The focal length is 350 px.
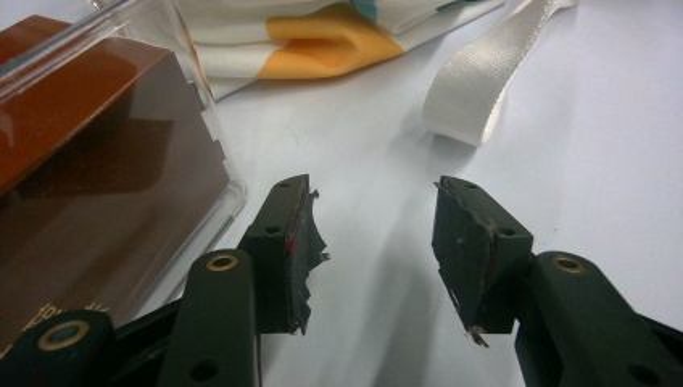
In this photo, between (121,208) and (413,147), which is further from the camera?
(413,147)

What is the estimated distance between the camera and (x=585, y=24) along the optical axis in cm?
20.2

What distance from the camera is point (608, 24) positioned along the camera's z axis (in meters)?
0.201

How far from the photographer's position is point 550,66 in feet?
0.587

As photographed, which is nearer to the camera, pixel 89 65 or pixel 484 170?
pixel 89 65

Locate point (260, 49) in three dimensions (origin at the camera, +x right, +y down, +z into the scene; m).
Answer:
(-0.037, -0.065, 0.156)

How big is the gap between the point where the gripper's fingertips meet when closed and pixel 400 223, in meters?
0.019

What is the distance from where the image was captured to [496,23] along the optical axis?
0.664 ft

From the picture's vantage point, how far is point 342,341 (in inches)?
4.14

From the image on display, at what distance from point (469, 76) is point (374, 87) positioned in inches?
2.62

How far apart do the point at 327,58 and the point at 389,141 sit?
48mm

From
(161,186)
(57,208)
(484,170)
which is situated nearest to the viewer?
(57,208)

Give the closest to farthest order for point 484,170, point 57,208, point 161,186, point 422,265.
point 57,208 → point 161,186 → point 422,265 → point 484,170

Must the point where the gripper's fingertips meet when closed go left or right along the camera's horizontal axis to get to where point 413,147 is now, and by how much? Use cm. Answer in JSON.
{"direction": "right", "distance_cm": 2.1}

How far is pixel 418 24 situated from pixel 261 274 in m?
0.156

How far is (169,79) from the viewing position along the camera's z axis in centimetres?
8.8

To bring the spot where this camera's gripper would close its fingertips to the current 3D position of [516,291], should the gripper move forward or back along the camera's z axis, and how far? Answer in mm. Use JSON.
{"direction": "back", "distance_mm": 42}

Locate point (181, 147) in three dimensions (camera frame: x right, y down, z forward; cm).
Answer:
(-4.6, -1.3, 10.0)

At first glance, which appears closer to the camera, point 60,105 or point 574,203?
point 60,105

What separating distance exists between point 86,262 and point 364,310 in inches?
3.02

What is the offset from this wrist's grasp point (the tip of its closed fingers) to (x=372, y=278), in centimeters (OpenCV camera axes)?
(0.1, 2.0, 0.3)

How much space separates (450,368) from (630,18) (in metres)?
0.232

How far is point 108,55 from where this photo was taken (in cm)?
8.2

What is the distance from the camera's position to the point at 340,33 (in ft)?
0.509

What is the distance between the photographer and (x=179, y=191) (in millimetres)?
106

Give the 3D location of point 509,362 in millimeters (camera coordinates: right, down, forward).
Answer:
(49, 49, 102)

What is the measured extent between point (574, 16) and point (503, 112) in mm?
104
